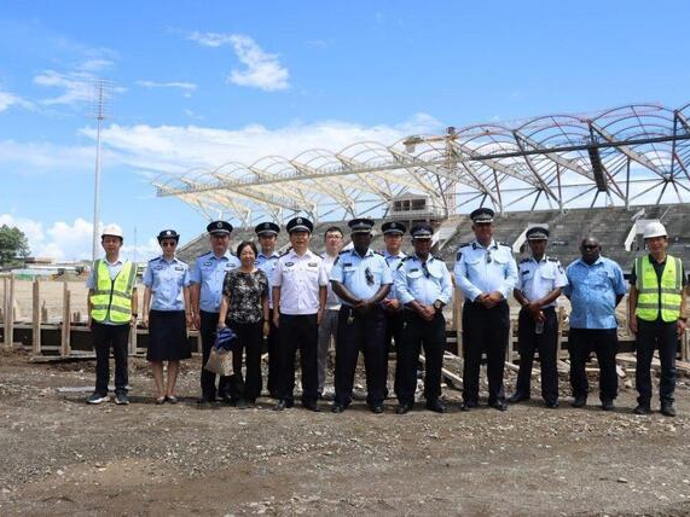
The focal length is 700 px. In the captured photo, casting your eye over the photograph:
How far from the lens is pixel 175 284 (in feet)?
22.6

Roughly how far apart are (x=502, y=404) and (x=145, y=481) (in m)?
3.66

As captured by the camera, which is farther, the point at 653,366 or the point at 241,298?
the point at 653,366

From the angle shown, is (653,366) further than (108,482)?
Yes

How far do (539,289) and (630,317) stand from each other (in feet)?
3.06

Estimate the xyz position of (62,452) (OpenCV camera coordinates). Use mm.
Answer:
(-2040, 1399, 5001)

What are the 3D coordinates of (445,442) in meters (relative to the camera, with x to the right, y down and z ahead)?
(0.80, 1.46, 5.54)

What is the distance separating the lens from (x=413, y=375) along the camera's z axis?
6712 millimetres

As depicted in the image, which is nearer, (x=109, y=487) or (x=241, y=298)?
(x=109, y=487)

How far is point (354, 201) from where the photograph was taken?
5514cm

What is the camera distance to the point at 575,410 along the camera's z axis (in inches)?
274

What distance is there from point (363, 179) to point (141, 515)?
155ft

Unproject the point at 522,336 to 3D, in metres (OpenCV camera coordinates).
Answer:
(1.85, 0.81, 7.27)

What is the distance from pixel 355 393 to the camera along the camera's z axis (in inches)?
304

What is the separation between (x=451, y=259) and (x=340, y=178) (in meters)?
10.1

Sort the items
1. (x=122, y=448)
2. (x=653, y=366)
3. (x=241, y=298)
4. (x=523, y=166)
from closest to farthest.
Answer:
(x=122, y=448) < (x=241, y=298) < (x=653, y=366) < (x=523, y=166)

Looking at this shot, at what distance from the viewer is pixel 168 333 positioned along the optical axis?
6.85 m

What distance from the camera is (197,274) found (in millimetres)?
7009

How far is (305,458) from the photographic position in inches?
198

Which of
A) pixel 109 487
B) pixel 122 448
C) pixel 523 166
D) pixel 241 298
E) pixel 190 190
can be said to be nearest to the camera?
pixel 109 487

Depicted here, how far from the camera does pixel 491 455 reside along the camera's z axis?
5.24 m

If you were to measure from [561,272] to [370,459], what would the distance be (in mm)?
3164

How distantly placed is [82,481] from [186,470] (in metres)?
0.66
